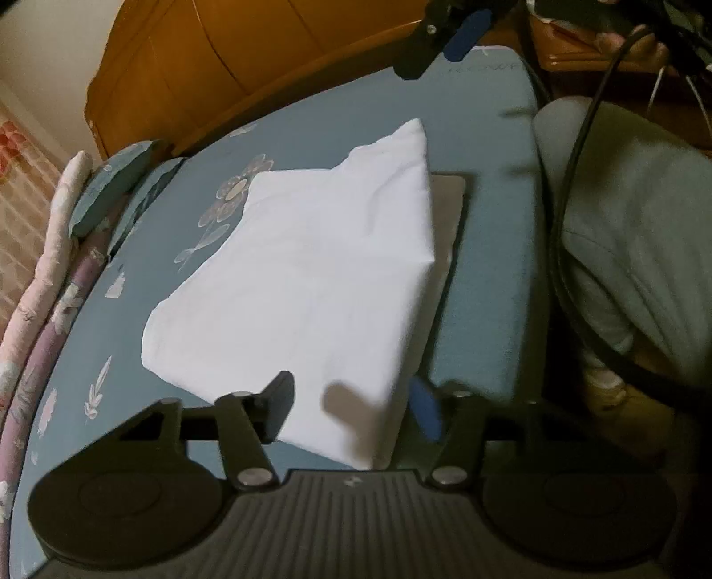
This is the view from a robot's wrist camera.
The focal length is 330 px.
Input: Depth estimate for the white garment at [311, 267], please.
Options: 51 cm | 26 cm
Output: 26 cm
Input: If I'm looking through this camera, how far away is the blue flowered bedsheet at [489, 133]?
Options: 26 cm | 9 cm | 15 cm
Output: 26 cm
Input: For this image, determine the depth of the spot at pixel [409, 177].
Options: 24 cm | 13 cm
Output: 24 cm
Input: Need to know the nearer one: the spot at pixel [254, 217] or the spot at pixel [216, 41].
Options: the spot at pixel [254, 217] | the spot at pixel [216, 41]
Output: the spot at pixel [254, 217]
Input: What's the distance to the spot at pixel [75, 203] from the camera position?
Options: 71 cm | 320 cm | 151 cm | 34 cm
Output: 71 cm
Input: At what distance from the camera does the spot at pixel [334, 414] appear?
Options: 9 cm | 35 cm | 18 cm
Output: 18 cm
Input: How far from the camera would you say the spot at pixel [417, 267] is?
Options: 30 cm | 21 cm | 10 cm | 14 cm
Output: 21 cm
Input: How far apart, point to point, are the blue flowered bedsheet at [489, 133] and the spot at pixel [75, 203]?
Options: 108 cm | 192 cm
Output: 108 cm
